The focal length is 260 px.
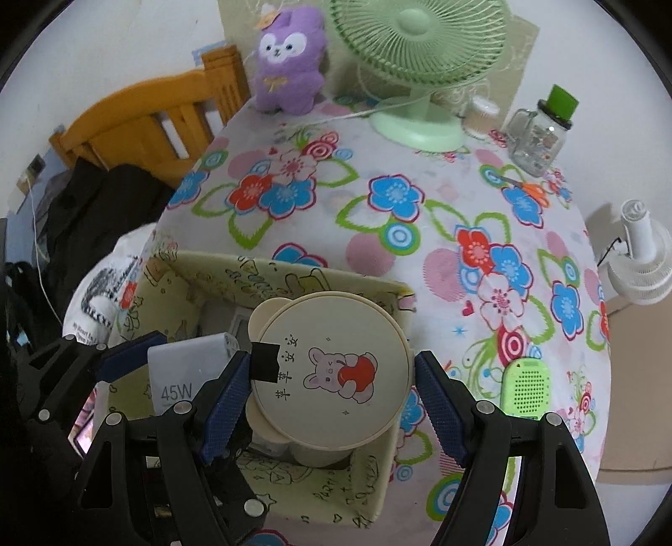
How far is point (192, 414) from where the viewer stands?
6.7cm

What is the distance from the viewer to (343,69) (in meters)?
0.371

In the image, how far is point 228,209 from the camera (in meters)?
0.302

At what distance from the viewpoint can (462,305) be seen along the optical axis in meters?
0.248

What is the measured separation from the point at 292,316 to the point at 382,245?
0.185m

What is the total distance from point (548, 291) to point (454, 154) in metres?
0.256

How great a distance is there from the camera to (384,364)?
109mm

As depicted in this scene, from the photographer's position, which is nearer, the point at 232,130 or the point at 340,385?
the point at 340,385

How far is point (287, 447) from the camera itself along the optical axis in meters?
0.168

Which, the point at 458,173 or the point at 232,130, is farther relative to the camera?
the point at 232,130

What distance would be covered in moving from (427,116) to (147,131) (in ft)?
2.379

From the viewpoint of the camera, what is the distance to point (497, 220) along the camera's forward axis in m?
0.293

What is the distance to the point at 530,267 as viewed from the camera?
0.869 ft

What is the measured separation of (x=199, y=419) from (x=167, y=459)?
19 millimetres

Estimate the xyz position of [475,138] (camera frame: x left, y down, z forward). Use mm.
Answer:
(-266, -280, 373)

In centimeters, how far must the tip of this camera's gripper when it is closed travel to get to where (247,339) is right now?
11.0

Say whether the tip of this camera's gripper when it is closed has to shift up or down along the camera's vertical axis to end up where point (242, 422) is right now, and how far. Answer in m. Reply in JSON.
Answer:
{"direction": "down", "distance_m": 0.027}

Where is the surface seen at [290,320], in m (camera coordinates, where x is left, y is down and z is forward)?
(0.020, 0.015, 0.116)

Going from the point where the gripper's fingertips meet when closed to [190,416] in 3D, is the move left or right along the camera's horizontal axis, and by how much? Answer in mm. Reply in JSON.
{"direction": "left", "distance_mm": 47}

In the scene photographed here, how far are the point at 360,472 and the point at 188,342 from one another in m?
0.131

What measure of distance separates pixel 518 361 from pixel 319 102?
0.530 m

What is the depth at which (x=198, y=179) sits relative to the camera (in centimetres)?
33.2

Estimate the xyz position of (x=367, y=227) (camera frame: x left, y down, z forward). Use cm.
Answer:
(-3.9, -6.9, 28.7)

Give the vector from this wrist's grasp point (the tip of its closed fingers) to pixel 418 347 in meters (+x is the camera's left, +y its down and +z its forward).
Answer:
(-0.079, 0.021, 0.102)

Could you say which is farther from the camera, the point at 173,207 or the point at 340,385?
the point at 173,207

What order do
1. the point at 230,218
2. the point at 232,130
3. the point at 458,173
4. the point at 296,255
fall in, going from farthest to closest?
the point at 232,130
the point at 458,173
the point at 230,218
the point at 296,255

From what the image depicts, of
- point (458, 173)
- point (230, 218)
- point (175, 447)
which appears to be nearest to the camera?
point (175, 447)
